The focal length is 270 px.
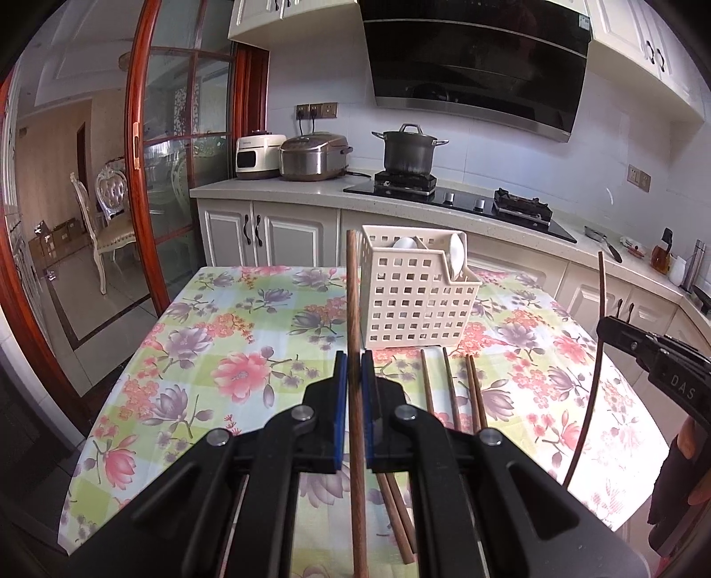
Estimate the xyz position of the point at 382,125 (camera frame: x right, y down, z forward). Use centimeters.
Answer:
(14.1, -82.8, 117.3)

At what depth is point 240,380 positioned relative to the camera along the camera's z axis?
0.30 metres

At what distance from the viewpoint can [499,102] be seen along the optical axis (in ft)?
2.67

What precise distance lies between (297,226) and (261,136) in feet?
1.83

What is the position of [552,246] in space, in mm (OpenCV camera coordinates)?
(559, -132, 619)

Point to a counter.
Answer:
(311, 188)

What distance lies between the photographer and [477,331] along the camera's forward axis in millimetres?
413

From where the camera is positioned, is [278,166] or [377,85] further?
[278,166]

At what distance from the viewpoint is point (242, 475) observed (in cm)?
6.3

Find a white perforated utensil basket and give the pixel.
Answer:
(416, 297)

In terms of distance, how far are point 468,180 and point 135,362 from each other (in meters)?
1.37

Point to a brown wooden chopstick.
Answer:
(353, 302)

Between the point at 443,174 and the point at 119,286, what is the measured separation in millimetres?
2701

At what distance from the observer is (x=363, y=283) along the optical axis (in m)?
0.35

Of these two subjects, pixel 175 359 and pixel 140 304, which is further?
pixel 140 304

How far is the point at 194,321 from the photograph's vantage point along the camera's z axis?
39.2 cm

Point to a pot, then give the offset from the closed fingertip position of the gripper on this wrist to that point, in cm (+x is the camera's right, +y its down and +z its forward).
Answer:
(409,148), offset (19.7, -54.8, 74.0)

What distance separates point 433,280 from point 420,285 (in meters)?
0.02

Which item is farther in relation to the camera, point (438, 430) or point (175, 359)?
point (175, 359)

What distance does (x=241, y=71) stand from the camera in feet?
3.69

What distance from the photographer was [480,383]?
316 mm
